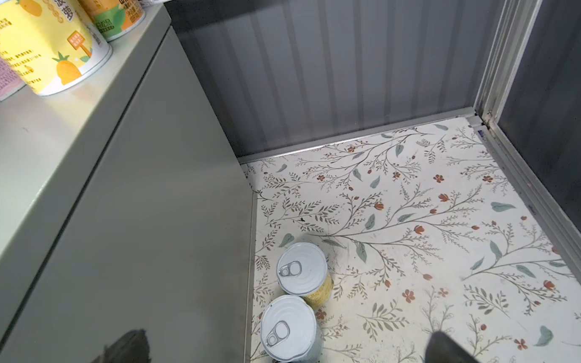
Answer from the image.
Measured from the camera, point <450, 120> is 590 millimeters away.
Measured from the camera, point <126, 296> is 198 millimeters away.
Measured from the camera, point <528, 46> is 489 millimeters away.
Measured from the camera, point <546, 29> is 446 millimeters away.
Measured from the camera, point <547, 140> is 482 millimeters away.
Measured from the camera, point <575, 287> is 366 millimeters away.
